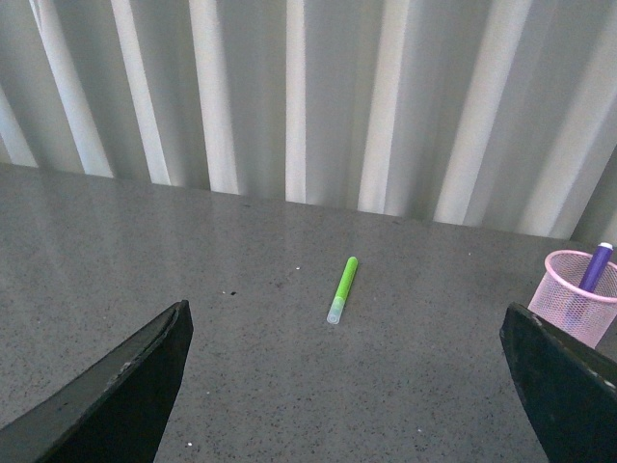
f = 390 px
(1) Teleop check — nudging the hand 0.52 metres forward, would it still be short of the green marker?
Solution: No
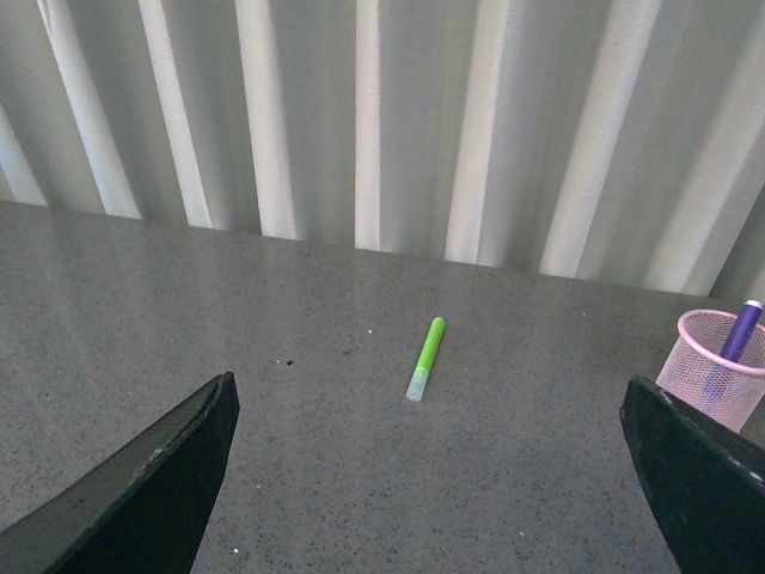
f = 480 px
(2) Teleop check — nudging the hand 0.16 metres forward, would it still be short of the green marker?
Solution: Yes
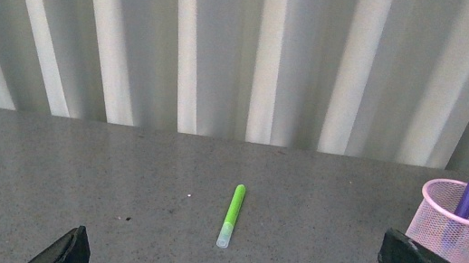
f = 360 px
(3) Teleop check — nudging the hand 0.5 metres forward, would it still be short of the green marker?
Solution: No
